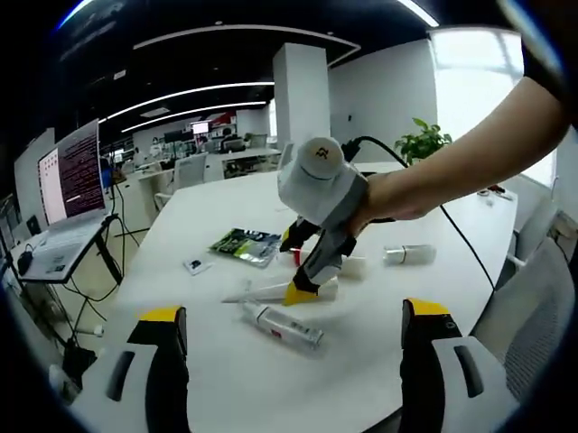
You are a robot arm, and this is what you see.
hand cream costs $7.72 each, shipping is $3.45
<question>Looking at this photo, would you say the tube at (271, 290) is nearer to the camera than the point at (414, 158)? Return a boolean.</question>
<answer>True</answer>
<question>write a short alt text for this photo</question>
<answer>a fisheye view of a white table in an office, where someone's arm holds a handheld gripper over some tubes and packets.</answer>
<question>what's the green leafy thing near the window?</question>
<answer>a plant</answer>
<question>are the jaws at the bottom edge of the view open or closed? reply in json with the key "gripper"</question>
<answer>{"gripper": "open"}</answer>
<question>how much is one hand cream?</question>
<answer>one hand cream costs $7.72.</answer>
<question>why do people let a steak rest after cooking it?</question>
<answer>resting helps the meat hold on to its juices when you cut it.</answer>
